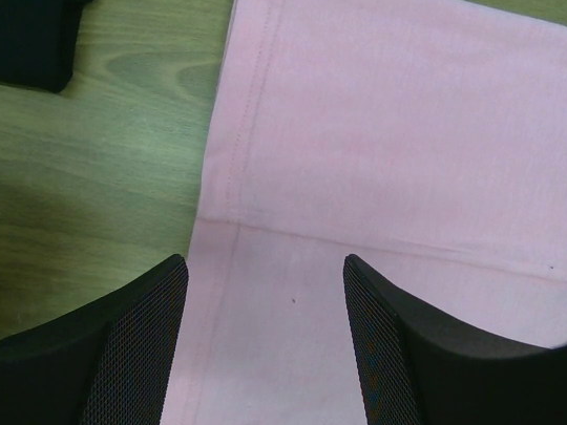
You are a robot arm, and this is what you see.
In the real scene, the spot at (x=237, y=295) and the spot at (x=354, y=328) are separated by 98 mm, point to point.
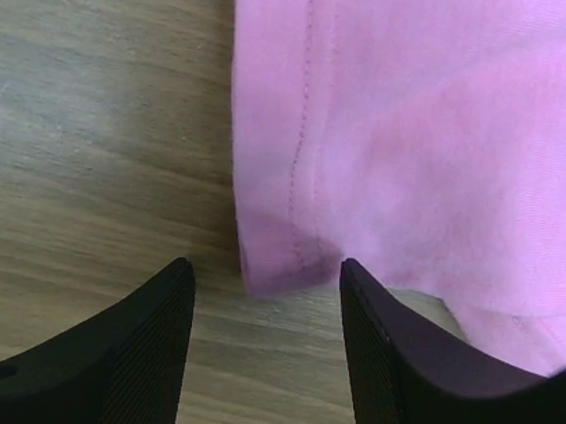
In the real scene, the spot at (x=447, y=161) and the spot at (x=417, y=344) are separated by 63 mm, point to point.
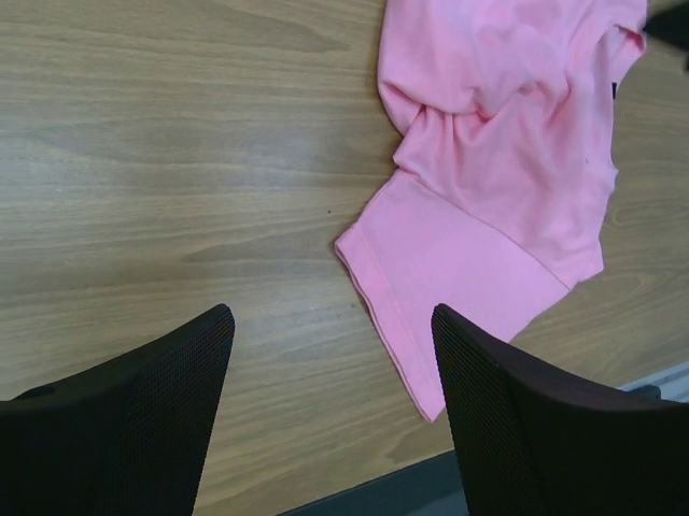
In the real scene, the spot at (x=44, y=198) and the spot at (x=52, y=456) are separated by 196 mm, point to point.
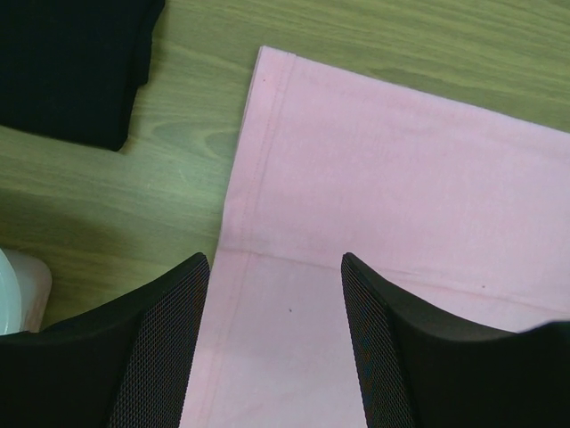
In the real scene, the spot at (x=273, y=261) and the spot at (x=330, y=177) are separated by 72 mm, point to point.
